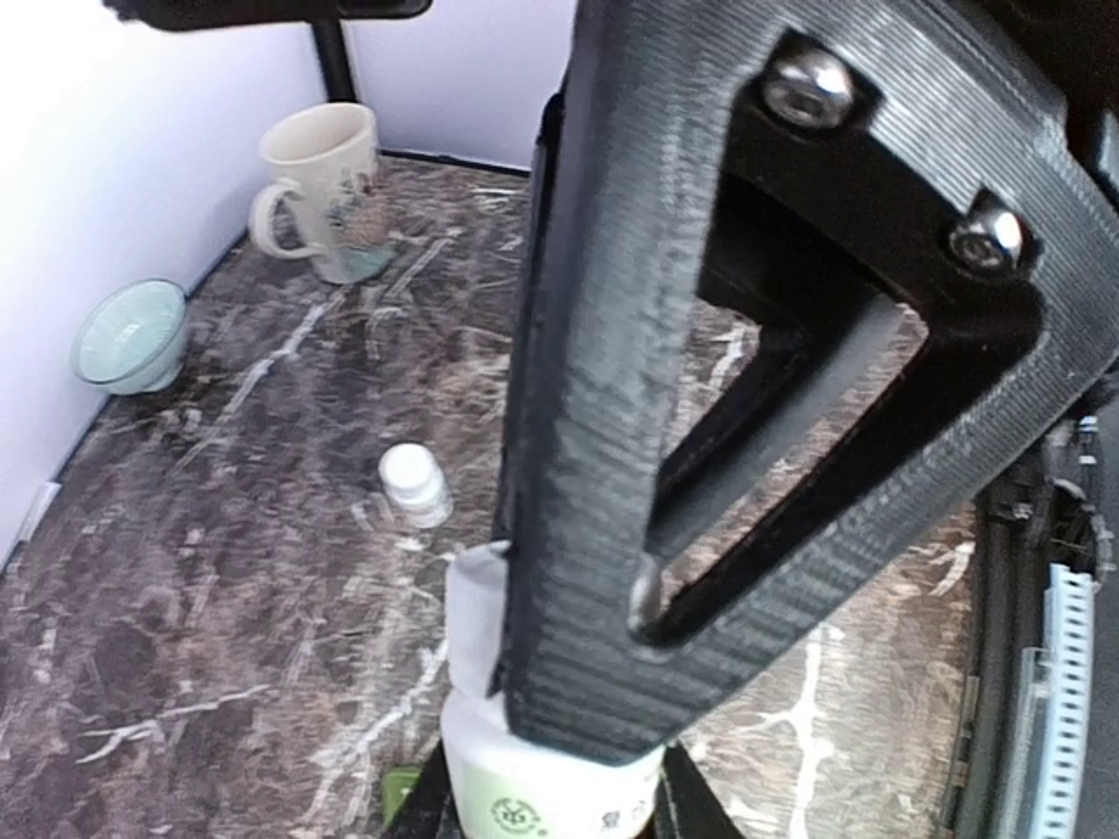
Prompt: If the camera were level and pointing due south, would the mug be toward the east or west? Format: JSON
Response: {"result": "east"}

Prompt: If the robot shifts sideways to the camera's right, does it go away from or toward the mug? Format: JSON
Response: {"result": "away from"}

